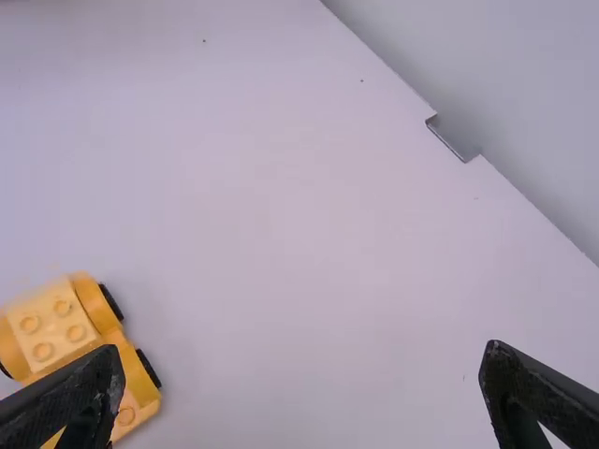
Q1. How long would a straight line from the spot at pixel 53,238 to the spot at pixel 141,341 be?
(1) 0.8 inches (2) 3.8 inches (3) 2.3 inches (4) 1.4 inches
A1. 2

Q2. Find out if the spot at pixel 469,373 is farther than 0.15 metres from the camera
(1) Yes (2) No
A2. 1

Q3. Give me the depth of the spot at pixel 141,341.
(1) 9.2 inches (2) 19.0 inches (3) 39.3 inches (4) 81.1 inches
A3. 1

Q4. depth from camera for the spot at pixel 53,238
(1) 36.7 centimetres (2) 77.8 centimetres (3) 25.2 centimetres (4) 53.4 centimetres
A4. 3

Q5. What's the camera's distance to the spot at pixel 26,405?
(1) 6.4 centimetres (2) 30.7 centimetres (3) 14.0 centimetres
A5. 1

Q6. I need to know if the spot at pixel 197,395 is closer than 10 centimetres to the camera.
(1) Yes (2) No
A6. 2

